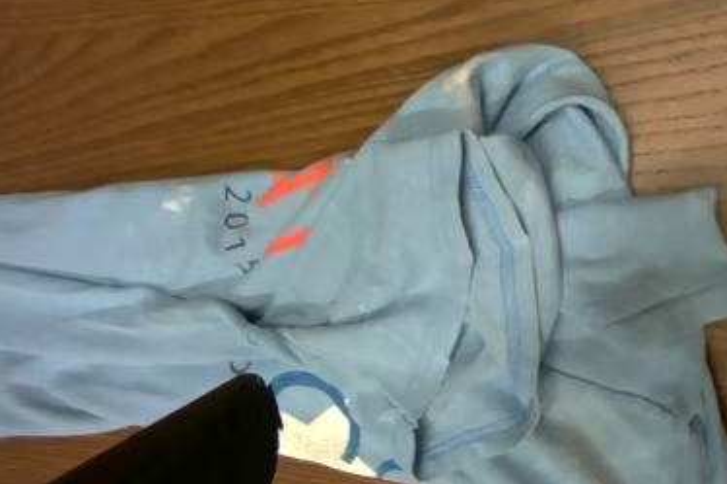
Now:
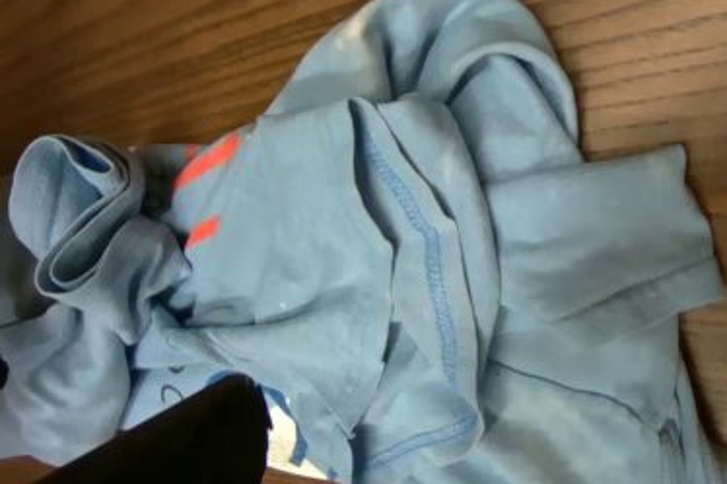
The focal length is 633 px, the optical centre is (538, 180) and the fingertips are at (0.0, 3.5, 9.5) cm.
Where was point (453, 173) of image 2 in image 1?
[533, 198]
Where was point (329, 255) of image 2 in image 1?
[414, 263]
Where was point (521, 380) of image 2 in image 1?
[567, 381]
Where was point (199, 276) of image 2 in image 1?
[277, 282]
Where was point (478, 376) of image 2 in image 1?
[537, 372]
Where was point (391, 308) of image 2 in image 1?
[465, 310]
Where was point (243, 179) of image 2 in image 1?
[341, 196]
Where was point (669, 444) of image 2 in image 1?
[696, 435]
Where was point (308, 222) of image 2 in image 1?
[403, 233]
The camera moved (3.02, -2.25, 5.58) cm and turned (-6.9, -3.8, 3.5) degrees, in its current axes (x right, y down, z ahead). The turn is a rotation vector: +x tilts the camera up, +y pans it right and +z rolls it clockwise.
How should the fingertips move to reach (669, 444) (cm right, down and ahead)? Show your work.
Match in image 1: (696, 435)
Lens distortion: small
Corrected for the turn = (696, 435) rotated by (6.9, 3.8, -3.5) degrees = (747, 343)
Disparity in y = 343 − 444 = -101 px
Pixels from centre = 343 − 180 = 163 px
Depth = (focal length × move down − pixels from centre × move ahead) / disparity = (633 × (-2.25) − 163 × 5.58) / (-101) = (-1424.25 − 909.54) / (-101) = -2333.79 / (-101) = 23.1 cm
Right of the camera = (x − centre x) × depth / focal length = (669 − 538) × 23.1 / 633 = 4.8 cm
Down from the camera = (y − centre y) × depth / focal length = (444 − 180) × 23.1 / 633 = 9.6 cm
From the fingertips = (right, down, depth) − fingertips = (4.8, 9.6, 23.1) − (0.0, 3.5, 9.5) = (4.8, 6.1, 13.6) cm
Between the fingers? no
